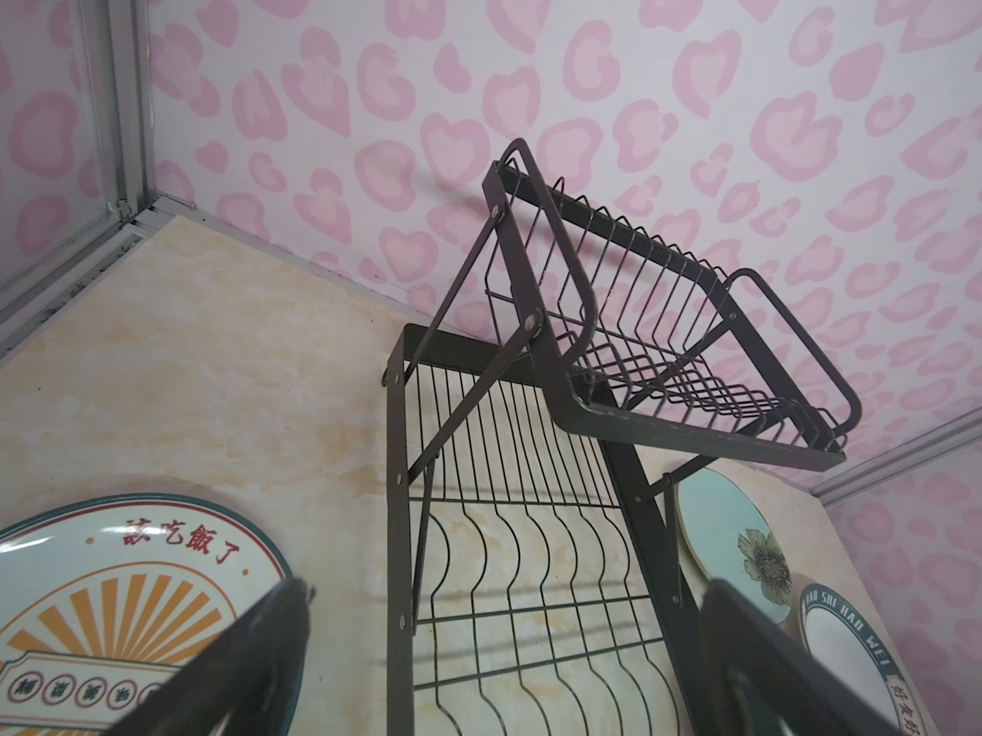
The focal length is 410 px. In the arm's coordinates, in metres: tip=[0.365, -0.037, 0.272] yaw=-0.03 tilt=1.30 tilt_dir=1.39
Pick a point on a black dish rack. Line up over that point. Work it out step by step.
Black dish rack: pixel (545, 614)
Spot straight below the gripper: (292, 733)
Gap right in the picture: about 0.185 m
Gap up in the picture: about 0.087 m
Picture right, in the arm's axes = (cos(yaw), sin(yaw)) = (cos(-0.03), sin(-0.03)) = (1.000, -0.030)
Picture up, in the arm's axes = (-sin(yaw), cos(yaw)) = (0.030, 1.000)
Move = gap right * picture right + gap up * picture up = 0.185 * (1.000, -0.030) + 0.087 * (0.030, 1.000) = (0.188, 0.081) m
Target = tip + move = (0.365, -0.037) + (0.188, 0.081) = (0.553, 0.044) m
Distance to move = sqrt(0.188^2 + 0.081^2) = 0.205 m
Lined up to begin with (within 0.02 m)? 0.205 >= 0.02, so no
